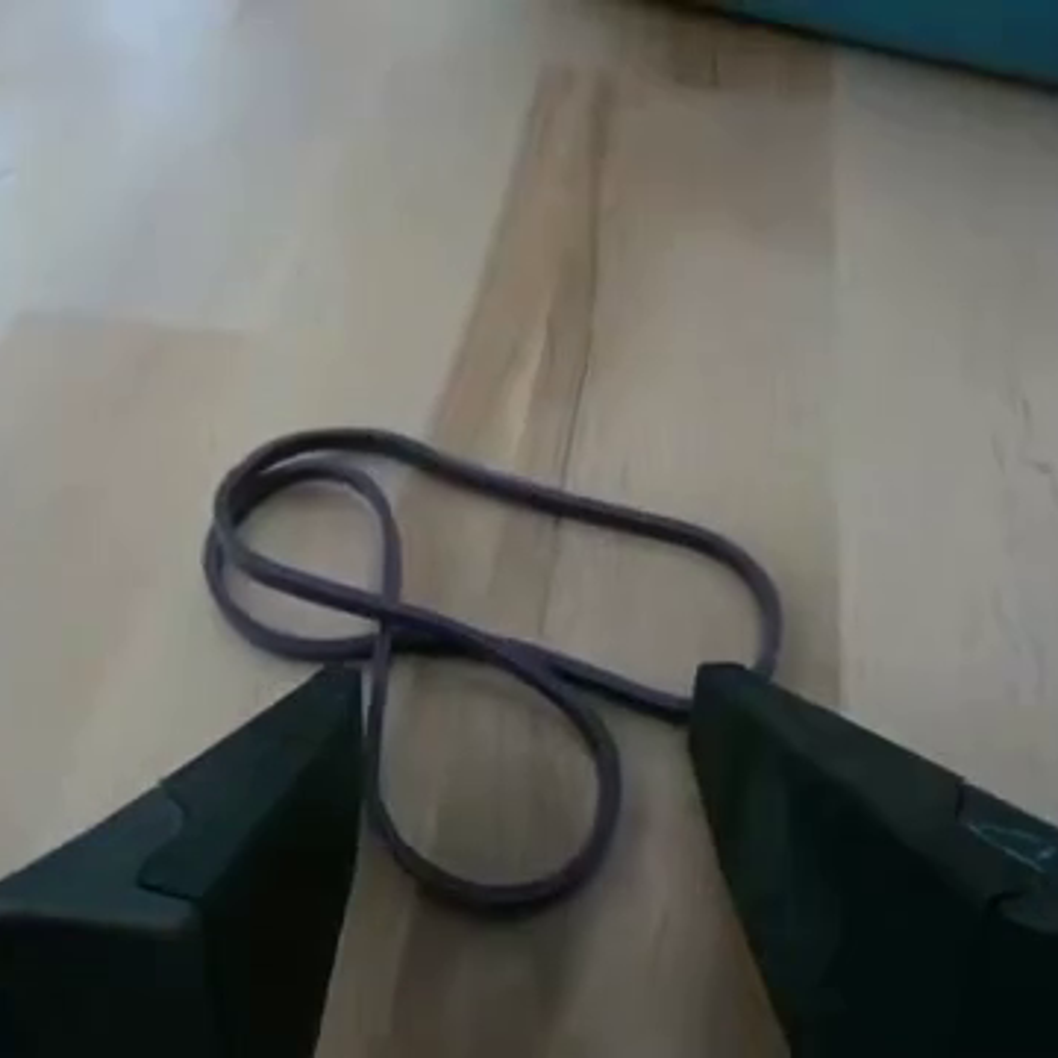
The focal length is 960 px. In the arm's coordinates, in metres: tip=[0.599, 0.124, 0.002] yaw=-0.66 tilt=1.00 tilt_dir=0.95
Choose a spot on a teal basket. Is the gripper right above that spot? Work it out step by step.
Teal basket: pixel (1056, 42)
Where the gripper would land: (534, 715)
Offset right in the picture ≈ 0.097 m
Offset up in the picture ≈ 0.117 m
Picture right, in the arm's axes = (cos(yaw), sin(yaw)) = (cos(-0.66), sin(-0.66)) = (0.790, -0.613)
Picture up, in the arm's axes = (-sin(yaw), cos(yaw)) = (0.613, 0.790)
Move = offset right * picture right + offset up * picture up = 0.097 * (0.790, -0.613) + 0.117 * (0.613, 0.790) = (0.148, 0.033) m
Target = tip + move = (0.599, 0.124) + (0.148, 0.033) = (0.747, 0.157) m
Distance to move = sqrt(0.148^2 + 0.033^2) = 0.152 m
Lined up (within 0.02 m)? 0.152 >= 0.02, so no
